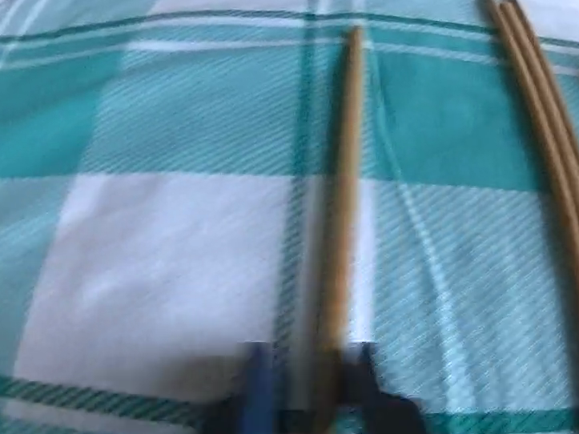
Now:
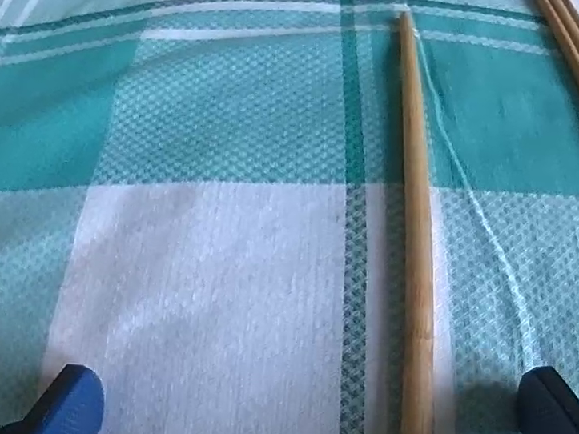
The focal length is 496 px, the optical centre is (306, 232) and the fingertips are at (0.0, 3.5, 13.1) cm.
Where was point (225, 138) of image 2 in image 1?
[191, 137]
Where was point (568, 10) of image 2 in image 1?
[520, 22]
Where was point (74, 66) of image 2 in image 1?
[68, 72]
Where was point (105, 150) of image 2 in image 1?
[91, 145]
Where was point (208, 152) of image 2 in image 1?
[177, 148]
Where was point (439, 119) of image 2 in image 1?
[381, 121]
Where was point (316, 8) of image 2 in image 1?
[282, 23]
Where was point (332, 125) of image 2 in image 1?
[284, 126]
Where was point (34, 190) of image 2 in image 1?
[29, 178]
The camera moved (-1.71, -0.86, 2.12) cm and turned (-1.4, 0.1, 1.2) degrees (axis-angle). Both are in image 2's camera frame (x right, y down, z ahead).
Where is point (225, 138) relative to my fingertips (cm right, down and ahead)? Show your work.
Match in image 1: (191, 137)
Lens distortion: small
Corrected for the turn = (191, 137) rotated by (1.4, -0.1, -1.2) degrees = (187, 127)
Parallax in x = 187 - 225 = -38 px
Pixels from centre = 187 - 306 = -119 px
Depth = (focal length * move right - pixels from centre * move ahead) / parallax = (496 * (-1.71) - (-119) * 2.12) / (-38) = (-848.16 - (-252.28)) / (-38) = -595.88 / (-38) = 15.7 cm
Right of the camera = (x - centre x) * depth / focal length = (225 - 306) * 15.7 / 496 = -2.6 cm
Down from the camera = (y - centre y) * depth / focal length = (138 - 232) * 15.7 / 496 = -3.0 cm
Offset = (right, down, depth) - fingertips = (-2.6, -3.0, 15.7) - (0.0, 3.5, 13.1) = (-2.6, -6.5, 2.6) cm
Is that point where the fingertips would close? no
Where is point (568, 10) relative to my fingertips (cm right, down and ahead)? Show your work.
Match in image 1: (520, 22)
Lens distortion: too large to triangulate
Depth by eye: about 19.0 cm
Right of the camera: about 12.1 cm
Down from the camera: about -10.3 cm
Offset = (right, down, depth) - fingertips = (12.1, -10.3, 19.0) - (0.0, 3.5, 13.1) = (12.1, -13.8, 5.9) cm
Is that point where the fingertips would close? no
